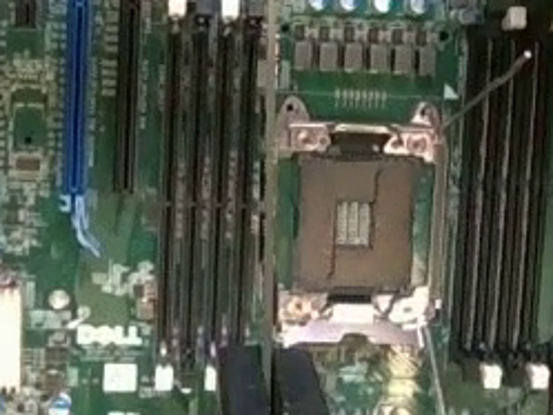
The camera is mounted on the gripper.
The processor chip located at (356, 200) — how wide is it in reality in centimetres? 4.8 cm
